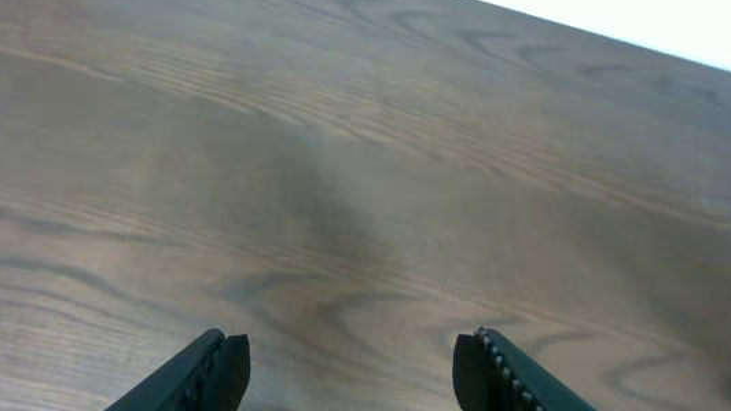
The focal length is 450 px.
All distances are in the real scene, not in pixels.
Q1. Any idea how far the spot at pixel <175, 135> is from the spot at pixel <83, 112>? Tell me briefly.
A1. ~10.7 cm

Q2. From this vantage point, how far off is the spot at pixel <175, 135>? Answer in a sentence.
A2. That's 50.5 cm.

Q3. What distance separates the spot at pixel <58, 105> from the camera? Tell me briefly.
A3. About 49.3 cm from the camera.

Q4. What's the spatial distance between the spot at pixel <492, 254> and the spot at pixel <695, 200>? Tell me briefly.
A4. Roughly 33.6 cm.

